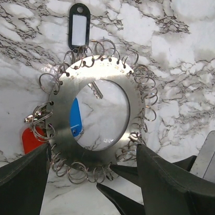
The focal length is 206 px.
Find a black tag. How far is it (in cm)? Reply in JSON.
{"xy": [78, 19], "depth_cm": 21.0}
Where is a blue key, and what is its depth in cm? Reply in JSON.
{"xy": [75, 116], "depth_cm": 23.0}
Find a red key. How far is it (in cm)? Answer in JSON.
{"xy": [30, 141], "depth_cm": 20.8}
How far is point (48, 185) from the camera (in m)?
0.233
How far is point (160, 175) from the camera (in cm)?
9.1
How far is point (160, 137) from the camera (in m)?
0.312
